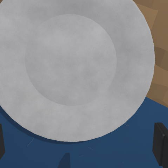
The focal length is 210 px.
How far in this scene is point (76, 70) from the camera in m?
0.317

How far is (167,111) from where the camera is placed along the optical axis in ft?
1.082

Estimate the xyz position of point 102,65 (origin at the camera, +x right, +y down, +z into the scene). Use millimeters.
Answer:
(28, -29, 313)

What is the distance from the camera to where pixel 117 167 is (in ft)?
1.171

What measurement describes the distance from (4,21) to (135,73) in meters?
0.197

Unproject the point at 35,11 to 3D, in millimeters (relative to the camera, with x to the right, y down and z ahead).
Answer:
(-67, -101, 295)

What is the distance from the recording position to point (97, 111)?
32.5cm

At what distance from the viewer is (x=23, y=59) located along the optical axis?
31.7 cm

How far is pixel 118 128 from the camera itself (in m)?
0.340

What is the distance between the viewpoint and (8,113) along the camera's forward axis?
1.038 feet

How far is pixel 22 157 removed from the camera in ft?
1.186

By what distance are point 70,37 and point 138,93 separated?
12.9 cm

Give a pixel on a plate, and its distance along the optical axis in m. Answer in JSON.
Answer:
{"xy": [69, 65], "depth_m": 0.316}
